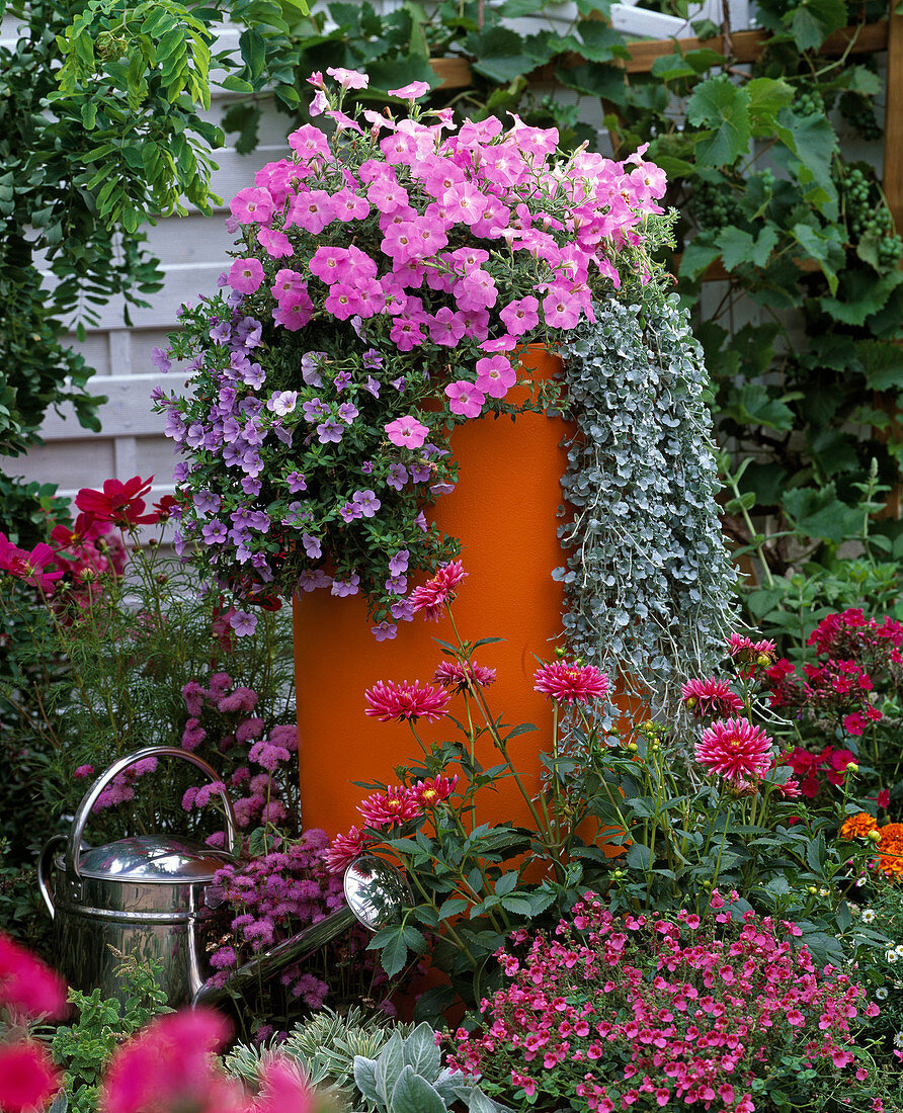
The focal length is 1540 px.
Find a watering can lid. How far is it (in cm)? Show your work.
Location: (153, 859)
Endpoints: (78, 861), (233, 859)
Size in pixels = sqrt((233 - 78)^2 + (861 - 859)^2) = 155 px
Physical size ≈ 19.8 cm
Distance = focal length * physical size / size in pixels = 1540 * 19.8 / 155 = 196.7 cm
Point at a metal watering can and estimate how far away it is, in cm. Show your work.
Location: (175, 903)
Endpoints: (42, 892), (396, 916)
Size in pixels = sqrt((396 - 42)^2 + (916 - 892)^2) = 355 px
Physical size ≈ 44.7 cm
Distance = focal length * physical size / size in pixels = 1540 * 44.7 / 355 = 193.9 cm
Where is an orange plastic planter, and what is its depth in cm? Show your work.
Location: (481, 609)
Endpoints: (327, 830), (558, 362)
Size in pixels = sqrt((558 - 327)^2 + (830 - 362)^2) = 522 px
Physical size ≈ 67.9 cm
Distance = focal length * physical size / size in pixels = 1540 * 67.9 / 522 = 200.3 cm
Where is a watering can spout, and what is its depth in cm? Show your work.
Location: (363, 909)
Endpoints: (191, 1004), (401, 875)
Size in pixels = sqrt((401 - 191)^2 + (1004 - 875)^2) = 246 px
Physical size ≈ 28.3 cm
Distance = focal length * physical size / size in pixels = 1540 * 28.3 / 246 = 177.2 cm
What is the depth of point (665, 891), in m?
1.802
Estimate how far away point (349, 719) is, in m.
2.031
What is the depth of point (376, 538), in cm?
188.9
